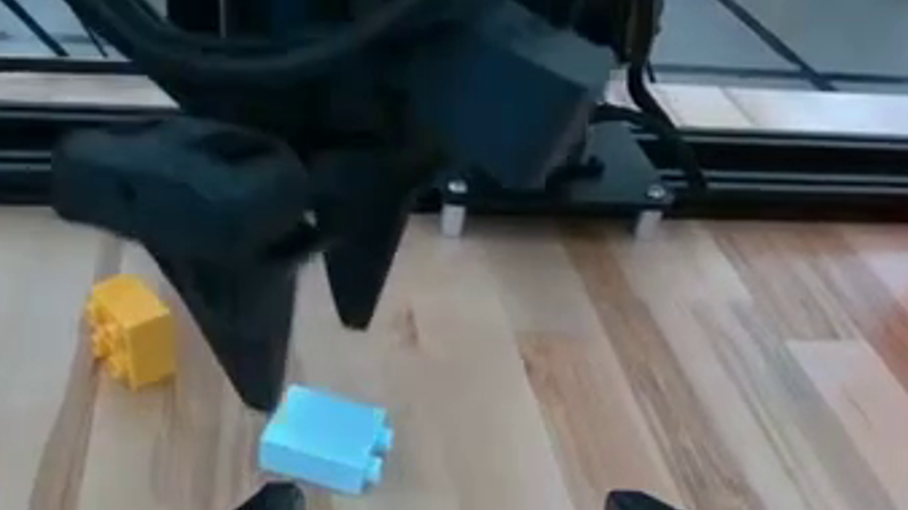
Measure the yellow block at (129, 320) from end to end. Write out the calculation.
True size ~ 4.6 cm
Endpoints: (126, 273), (135, 389)
Size in the image = sqrt((135 - 126)**2 + (389 - 273)**2) = 116 px
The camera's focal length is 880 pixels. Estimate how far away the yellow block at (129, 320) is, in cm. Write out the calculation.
Distance from the camera = focal length * true size / size in the image = 880 * 4.6 / 116 = 34.9 cm
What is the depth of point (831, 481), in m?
0.34
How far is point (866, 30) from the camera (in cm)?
333.5
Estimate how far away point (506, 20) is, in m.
0.23
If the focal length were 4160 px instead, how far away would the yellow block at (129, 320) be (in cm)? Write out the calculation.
Distance from the camera = focal length * true size / size in the image = 4160 * 4.6 / 116 = 165.0 cm
